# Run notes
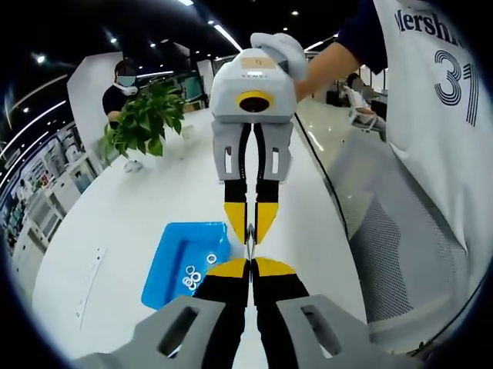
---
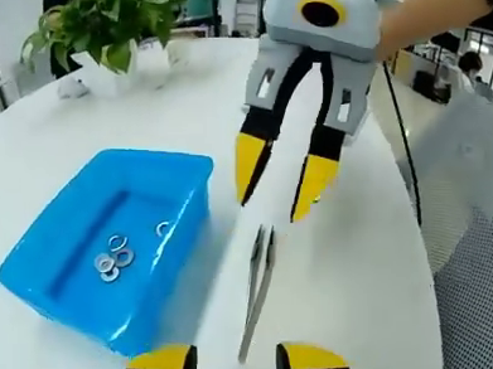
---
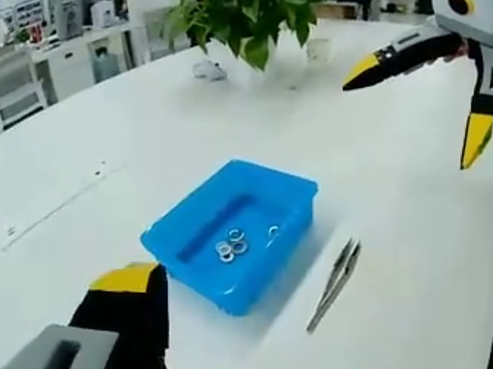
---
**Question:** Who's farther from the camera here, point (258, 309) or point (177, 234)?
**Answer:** Point (177, 234).

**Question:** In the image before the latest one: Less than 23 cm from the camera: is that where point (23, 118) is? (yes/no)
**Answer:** No.

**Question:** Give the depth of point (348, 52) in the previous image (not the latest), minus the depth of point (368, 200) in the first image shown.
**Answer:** -11.6 cm.

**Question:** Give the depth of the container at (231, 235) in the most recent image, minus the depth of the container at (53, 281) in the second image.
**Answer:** 19.5 cm.

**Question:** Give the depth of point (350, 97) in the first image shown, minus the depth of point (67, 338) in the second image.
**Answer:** 147.5 cm.

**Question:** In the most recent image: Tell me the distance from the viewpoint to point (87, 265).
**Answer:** Approx. 35.0 cm.

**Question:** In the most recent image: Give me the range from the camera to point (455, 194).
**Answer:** Approx. 34.6 cm.

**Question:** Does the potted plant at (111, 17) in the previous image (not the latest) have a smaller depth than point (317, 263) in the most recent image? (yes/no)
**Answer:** No.

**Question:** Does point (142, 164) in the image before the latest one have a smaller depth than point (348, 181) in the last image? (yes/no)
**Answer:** Yes.

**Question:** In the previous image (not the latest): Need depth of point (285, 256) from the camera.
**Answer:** Approx. 21.4 cm.

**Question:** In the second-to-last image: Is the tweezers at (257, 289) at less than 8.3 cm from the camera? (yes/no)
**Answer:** No.

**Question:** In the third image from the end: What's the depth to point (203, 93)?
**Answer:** Approx. 158.2 cm.

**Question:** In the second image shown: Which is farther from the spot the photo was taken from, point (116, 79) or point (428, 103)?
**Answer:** Point (428, 103).

